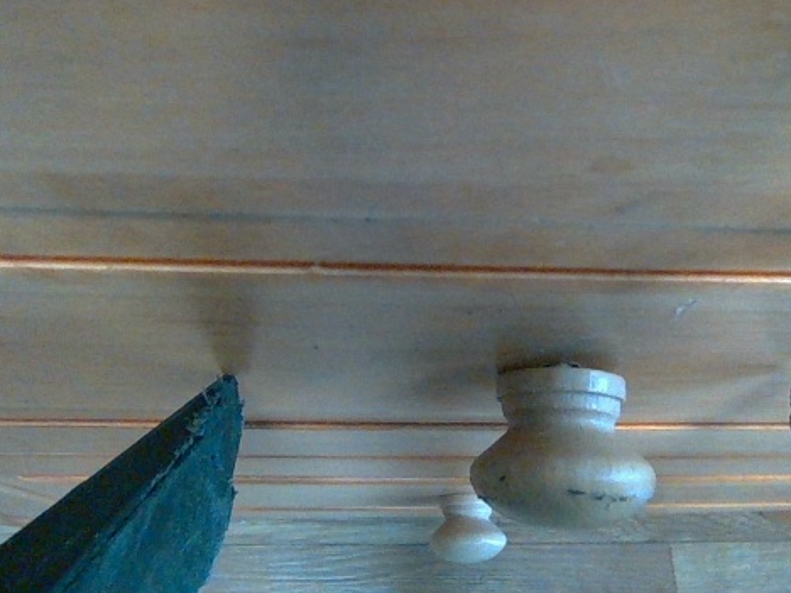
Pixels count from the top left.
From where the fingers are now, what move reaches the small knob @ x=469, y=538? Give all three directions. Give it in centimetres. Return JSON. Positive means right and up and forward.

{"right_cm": -0.2, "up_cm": -12.0, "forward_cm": 6.3}

